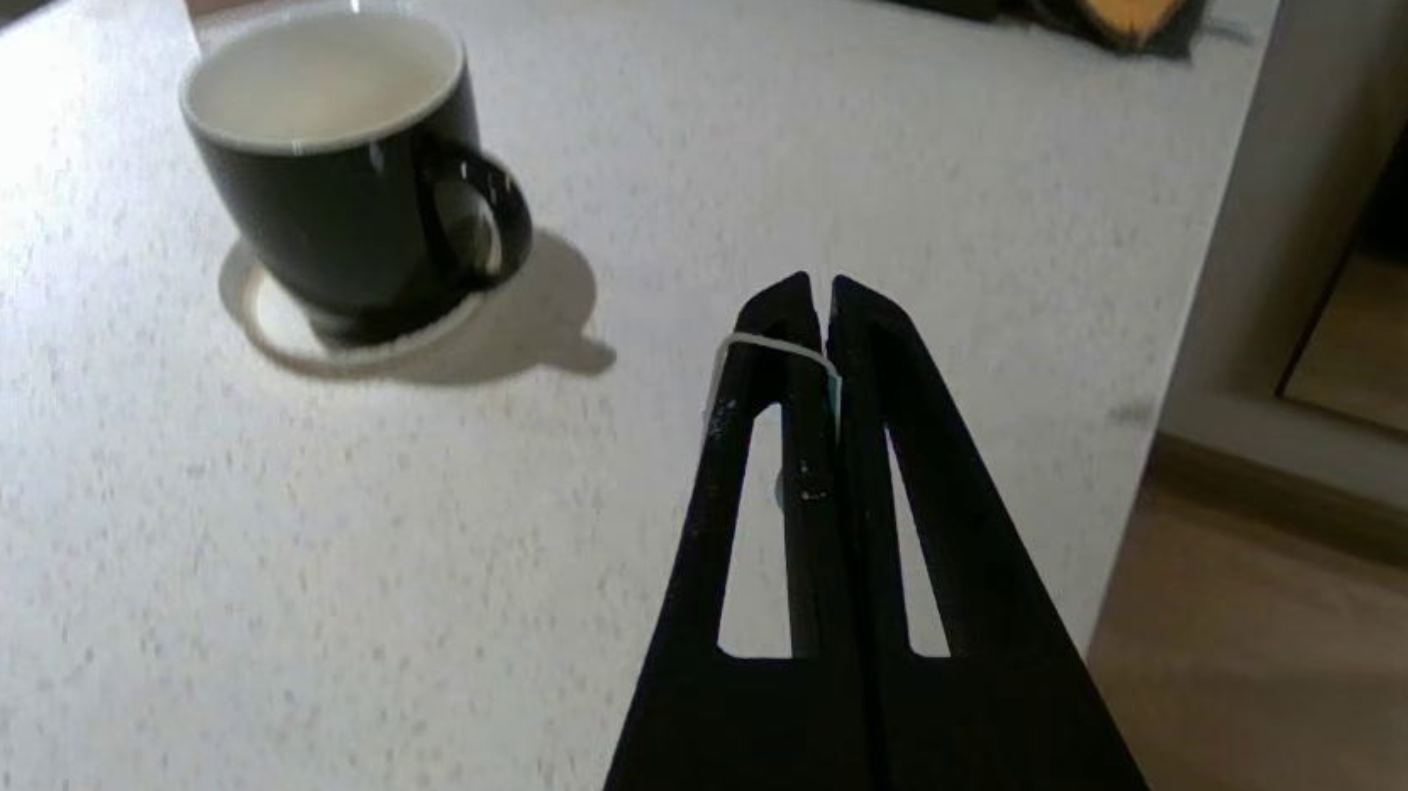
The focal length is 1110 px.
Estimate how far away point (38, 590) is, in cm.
33.2
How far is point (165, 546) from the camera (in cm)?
34.4
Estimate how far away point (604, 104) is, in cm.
51.4
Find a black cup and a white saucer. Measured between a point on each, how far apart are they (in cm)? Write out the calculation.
Black cup: at (329, 107), depth ~ 39.3 cm
White saucer: at (261, 305), depth ~ 42.0 cm
Gap across the image ~ 7.8 cm
Depth gap = 42.0 - 39.3 = 2.7 cm
Straight-line distance = sqrt(gap across the image**2 + depth gap**2) = sqrt(7.8**2 + 2.7**2) = 8.3 cm
